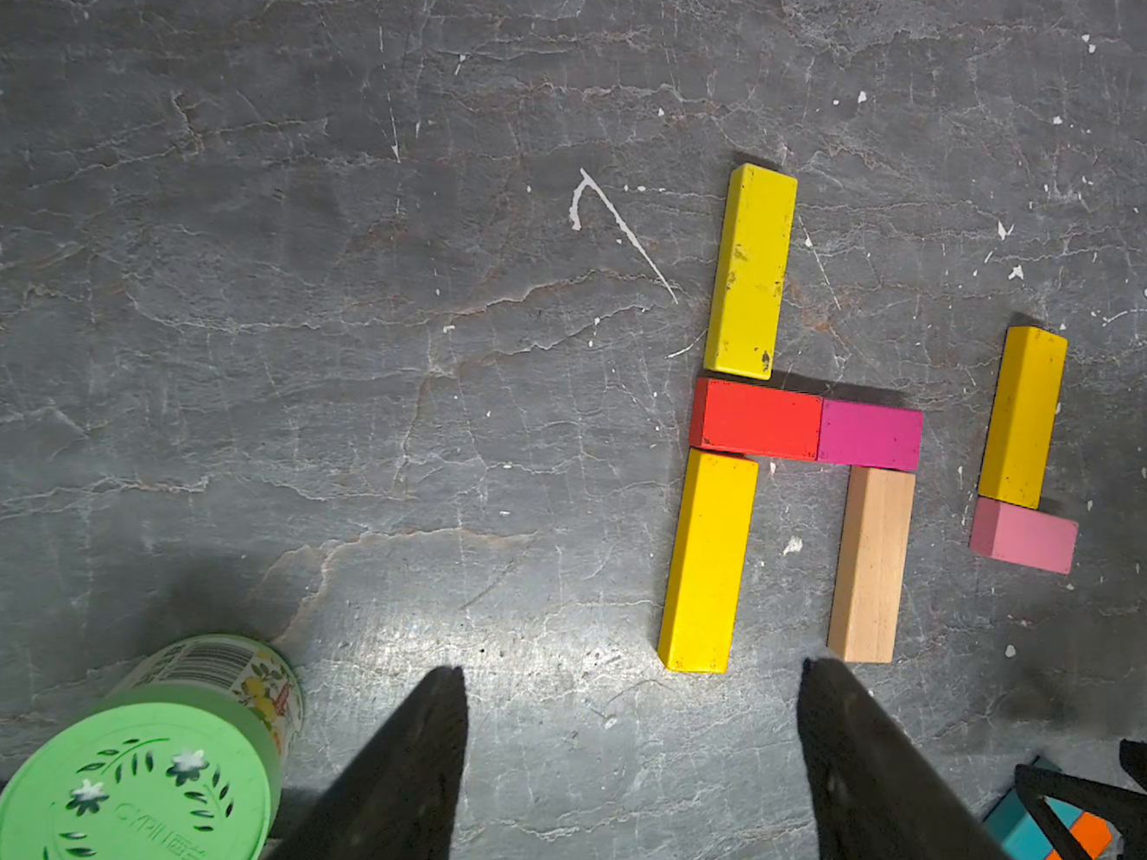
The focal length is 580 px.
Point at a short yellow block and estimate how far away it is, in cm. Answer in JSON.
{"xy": [1030, 370], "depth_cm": 31.3}
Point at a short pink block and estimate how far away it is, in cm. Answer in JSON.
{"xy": [1019, 536], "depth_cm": 31.0}
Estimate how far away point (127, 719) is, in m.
0.16
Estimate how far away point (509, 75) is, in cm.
24.3
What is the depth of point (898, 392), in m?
0.30
